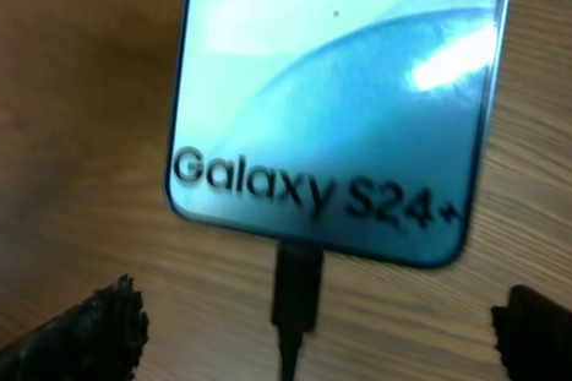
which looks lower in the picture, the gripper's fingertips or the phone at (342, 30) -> The gripper's fingertips
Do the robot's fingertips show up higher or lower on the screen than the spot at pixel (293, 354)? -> Higher
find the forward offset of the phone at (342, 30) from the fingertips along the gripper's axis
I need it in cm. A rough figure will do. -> 2 cm
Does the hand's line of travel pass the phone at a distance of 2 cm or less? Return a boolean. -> False
